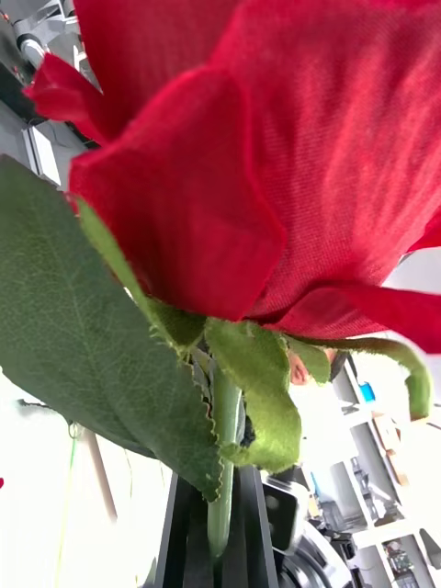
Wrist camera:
What is the distance between the camera and the spot at pixel (331, 508)? Roughly is fine.
Answer: 4437 mm.
Report the depth value at the spot at pixel (143, 480). Roughly is fine.
Answer: 674 mm.
Need the farther of the spot at pixel (20, 559) and the spot at pixel (337, 498) from the camera.
Answer: The spot at pixel (337, 498).
Would you say the spot at pixel (25, 46) or the spot at pixel (122, 555) is farther from the camera?
Answer: The spot at pixel (25, 46).
Depth estimate for the spot at pixel (40, 457), please. Roughly is fine.
Answer: 456 mm.
In the actual world, the spot at pixel (122, 555) is how far from the spot at pixel (20, 559)? Roughly is fine.
Answer: 215 mm.
